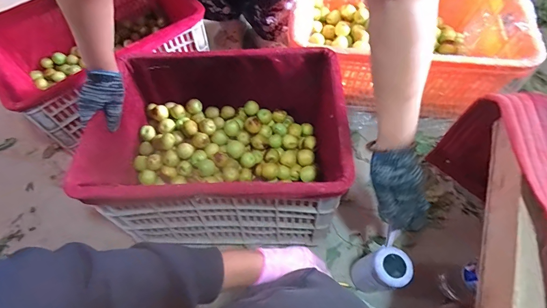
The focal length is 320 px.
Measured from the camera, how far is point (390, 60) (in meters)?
0.47

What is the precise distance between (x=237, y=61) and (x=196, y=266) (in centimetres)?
45.2

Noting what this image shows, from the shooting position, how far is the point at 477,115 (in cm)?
58.1

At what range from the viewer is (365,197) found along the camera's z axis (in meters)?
0.83

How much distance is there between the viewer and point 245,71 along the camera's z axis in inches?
28.87

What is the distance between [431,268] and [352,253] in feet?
0.58

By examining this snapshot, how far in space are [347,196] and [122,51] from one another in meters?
0.64

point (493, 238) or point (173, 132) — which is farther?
point (173, 132)

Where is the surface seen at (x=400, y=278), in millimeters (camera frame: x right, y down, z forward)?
(219, 214, 576)

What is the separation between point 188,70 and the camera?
2.388 feet

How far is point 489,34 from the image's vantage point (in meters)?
0.82

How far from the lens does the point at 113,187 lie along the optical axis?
517mm

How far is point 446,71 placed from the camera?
0.72 m

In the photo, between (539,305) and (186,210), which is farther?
(186,210)

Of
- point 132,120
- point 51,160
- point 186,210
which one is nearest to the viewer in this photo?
point 186,210

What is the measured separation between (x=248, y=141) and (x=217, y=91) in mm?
155

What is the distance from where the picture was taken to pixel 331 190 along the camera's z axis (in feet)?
1.65

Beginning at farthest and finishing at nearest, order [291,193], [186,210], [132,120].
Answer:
1. [132,120]
2. [186,210]
3. [291,193]

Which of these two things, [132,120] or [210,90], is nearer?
[132,120]

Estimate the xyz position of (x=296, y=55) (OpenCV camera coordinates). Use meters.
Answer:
(0.048, -0.215, 0.687)

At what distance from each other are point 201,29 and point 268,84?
220 mm

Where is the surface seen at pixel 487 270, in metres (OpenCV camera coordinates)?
(0.257, 0.139, 0.404)

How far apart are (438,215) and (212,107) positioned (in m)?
0.62
